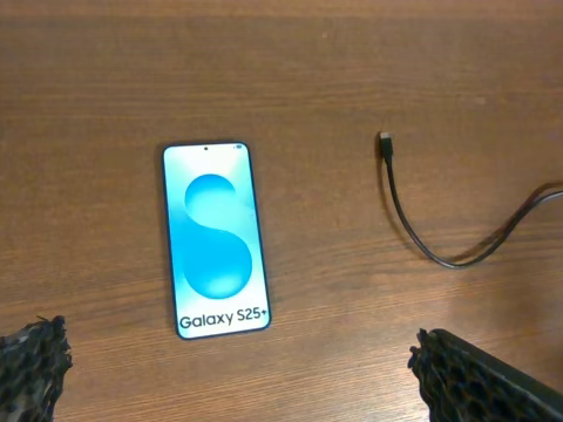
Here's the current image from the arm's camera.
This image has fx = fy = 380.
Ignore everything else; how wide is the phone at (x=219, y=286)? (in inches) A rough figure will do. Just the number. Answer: 3
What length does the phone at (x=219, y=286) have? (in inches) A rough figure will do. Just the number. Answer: 6
